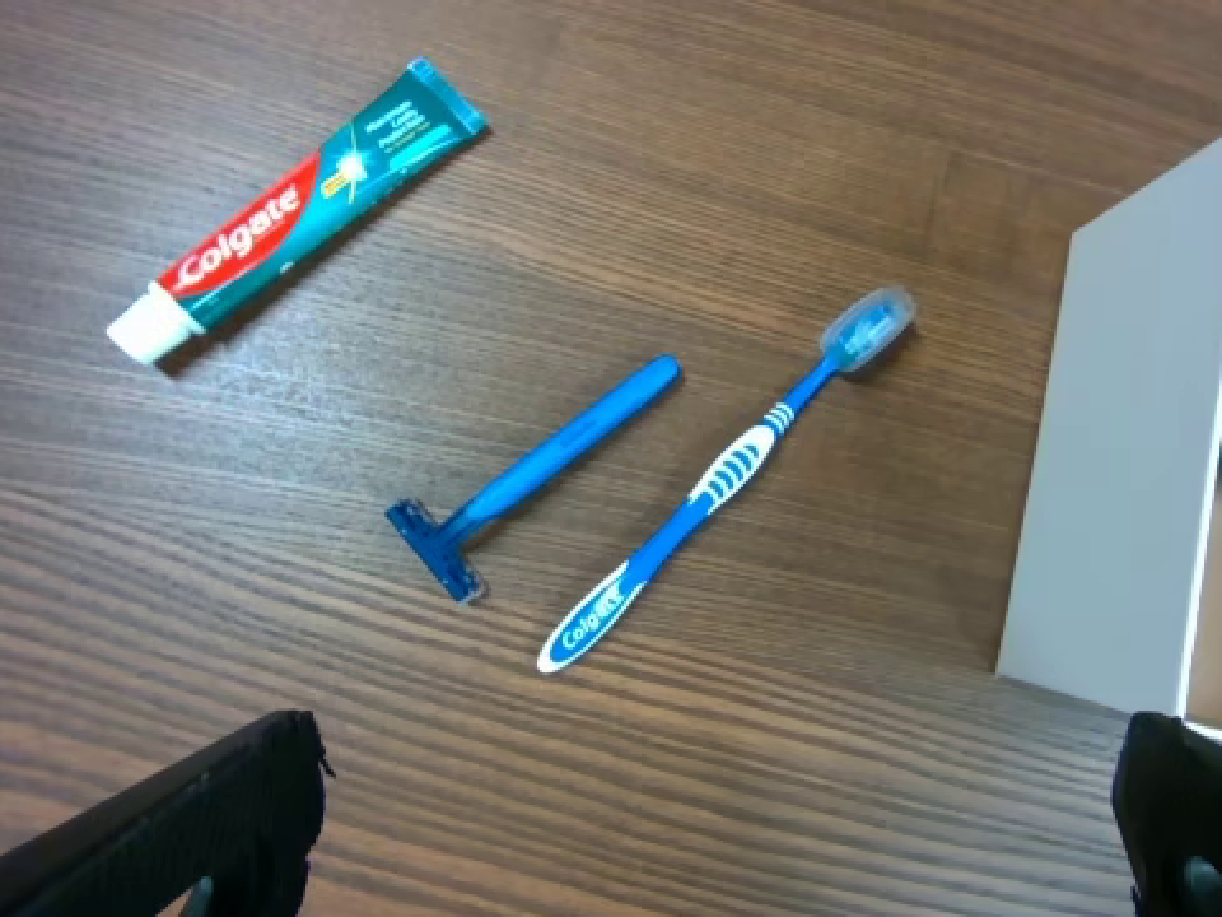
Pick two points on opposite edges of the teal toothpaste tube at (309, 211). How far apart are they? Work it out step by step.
True span ≈ 14.2 cm
Edge pixels: (135, 358), (455, 90)
Span in the image = √((455 - 135)² + (358 - 90)²) = 417 px
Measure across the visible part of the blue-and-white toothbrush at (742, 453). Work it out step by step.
True span ≈ 18.6 cm
Edge pixels: (537, 660), (903, 291)
Span in the image = √((903 - 537)² + (660 - 291)²) = 520 px
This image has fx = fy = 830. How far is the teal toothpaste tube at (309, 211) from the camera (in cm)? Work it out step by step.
Distance from the camera = focal length × true span / span in the image = 830 × 14.2 / 417 = 28.3 cm
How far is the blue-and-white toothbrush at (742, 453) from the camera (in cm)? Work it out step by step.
Distance from the camera = focal length × true span / span in the image = 830 × 18.6 / 520 = 29.7 cm
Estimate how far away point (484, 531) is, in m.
0.29
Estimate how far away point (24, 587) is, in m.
0.27
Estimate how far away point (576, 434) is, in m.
0.29
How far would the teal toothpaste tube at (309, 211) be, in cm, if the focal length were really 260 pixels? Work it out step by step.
Distance from the camera = focal length × true span / span in the image = 260 × 14.2 / 417 = 8.9 cm
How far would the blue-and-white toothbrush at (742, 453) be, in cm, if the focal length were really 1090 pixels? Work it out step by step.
Distance from the camera = focal length × true span / span in the image = 1090 × 18.6 / 520 = 39.0 cm
